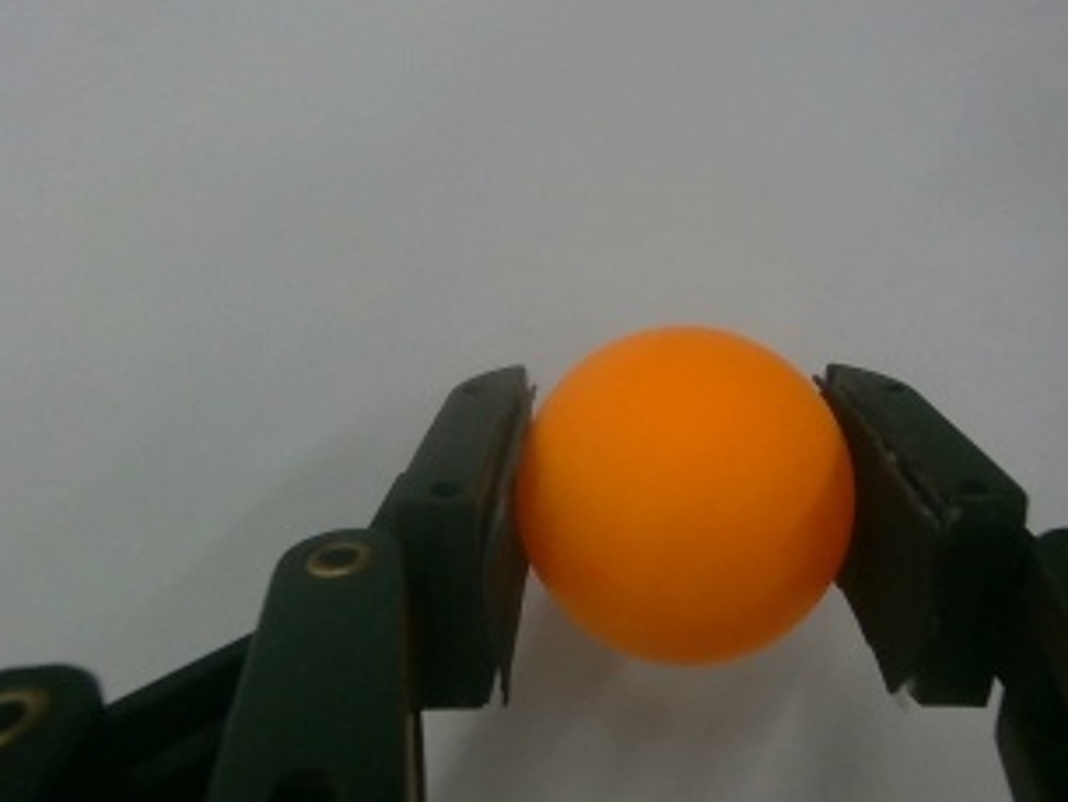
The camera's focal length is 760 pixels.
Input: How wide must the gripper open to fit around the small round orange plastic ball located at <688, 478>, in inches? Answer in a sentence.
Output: From the image, the width of the small round orange plastic ball located at <688, 478> is estimated at 1.3 in.
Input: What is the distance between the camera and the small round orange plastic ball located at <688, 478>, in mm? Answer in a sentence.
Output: Seen from the camera, the small round orange plastic ball located at <688, 478> lies at a depth of 66 mm.
